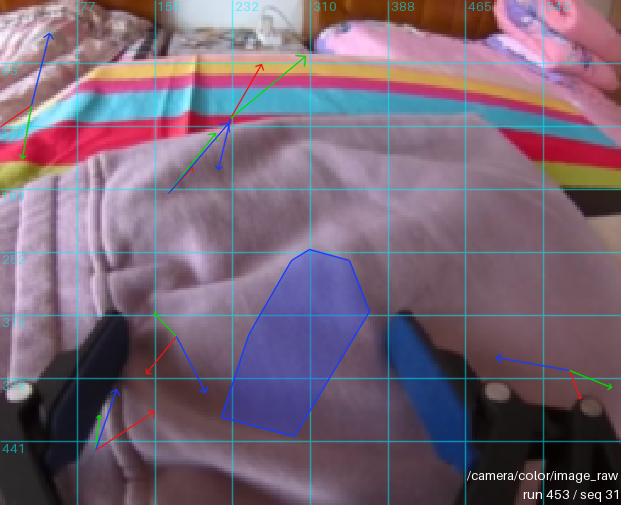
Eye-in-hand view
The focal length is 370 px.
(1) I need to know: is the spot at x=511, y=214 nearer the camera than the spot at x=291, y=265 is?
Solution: no
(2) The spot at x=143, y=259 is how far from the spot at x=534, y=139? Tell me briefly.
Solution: roughly 0.451 meters
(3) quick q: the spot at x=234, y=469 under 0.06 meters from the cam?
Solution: no
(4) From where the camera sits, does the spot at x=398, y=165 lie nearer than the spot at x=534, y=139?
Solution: yes
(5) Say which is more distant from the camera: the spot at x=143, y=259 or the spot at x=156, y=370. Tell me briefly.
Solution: The spot at x=143, y=259, by depth.
